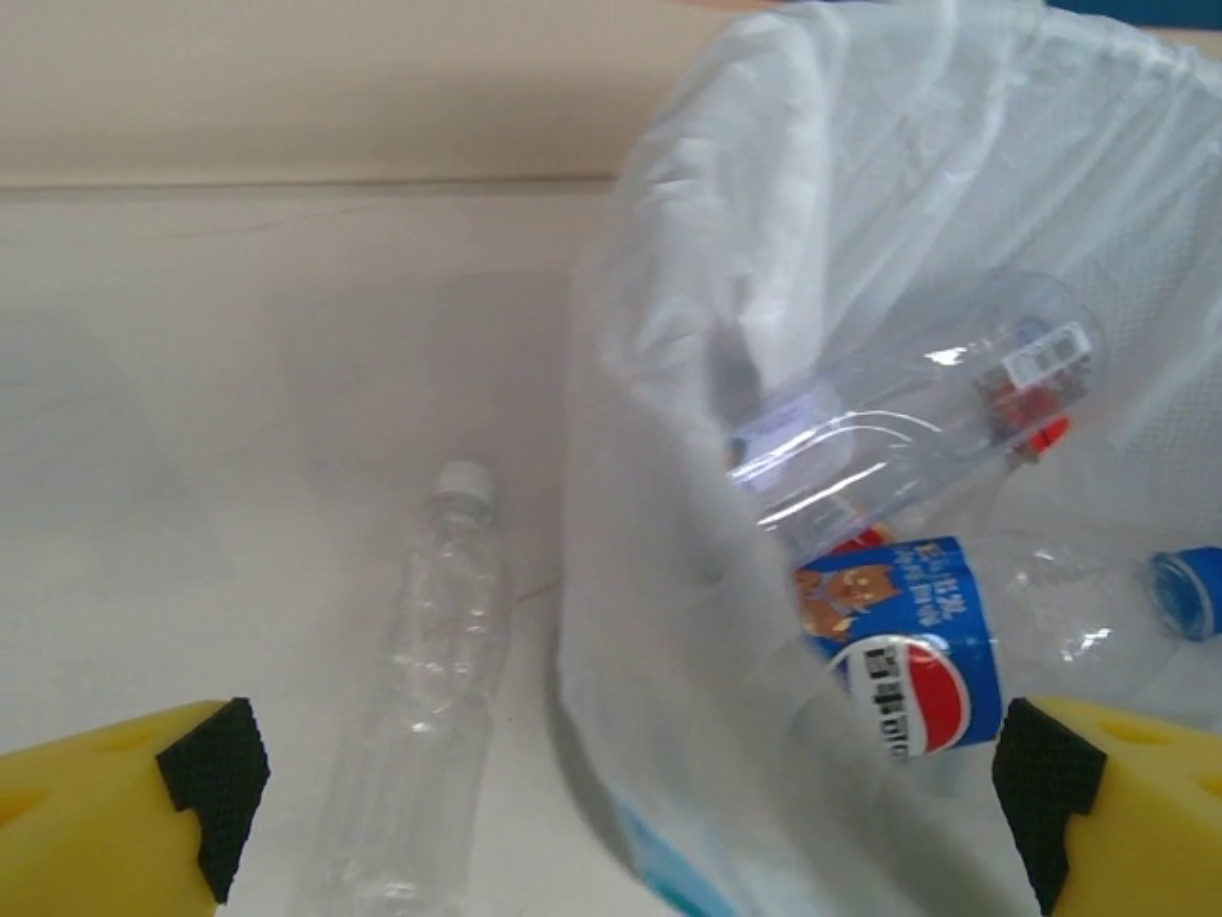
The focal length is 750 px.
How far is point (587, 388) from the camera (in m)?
0.130
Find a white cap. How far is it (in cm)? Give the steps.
Position in the image: (468, 478)
Edge pixels: (440, 474), (493, 489)
Size in the image = sqrt((493 - 440)^2 + (489 - 474)^2) = 55 px
True size ≈ 2.7 cm
Distance from the camera = focal length * true size / size in the image = 750 * 2.7 / 55 = 36.8 cm
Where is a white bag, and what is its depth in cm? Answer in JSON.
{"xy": [850, 157], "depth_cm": 21.5}
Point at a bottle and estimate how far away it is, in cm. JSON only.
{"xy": [392, 851], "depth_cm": 31.6}
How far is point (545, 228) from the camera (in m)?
0.510
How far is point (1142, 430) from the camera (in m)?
0.279
